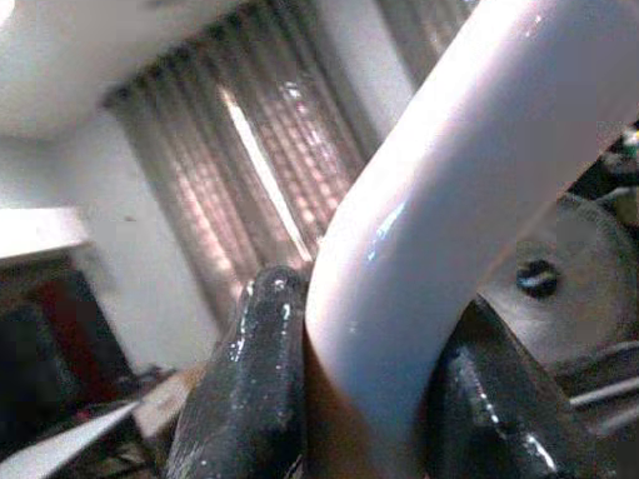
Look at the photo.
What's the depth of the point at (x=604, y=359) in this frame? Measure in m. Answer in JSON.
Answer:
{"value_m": 1.029}
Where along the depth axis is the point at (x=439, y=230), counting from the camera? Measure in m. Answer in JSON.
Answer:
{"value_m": 0.062}
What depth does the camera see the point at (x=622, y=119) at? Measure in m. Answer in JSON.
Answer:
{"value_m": 0.066}
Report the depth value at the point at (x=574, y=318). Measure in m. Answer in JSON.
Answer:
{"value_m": 1.021}
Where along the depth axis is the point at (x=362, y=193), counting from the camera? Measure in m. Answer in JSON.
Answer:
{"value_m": 0.069}
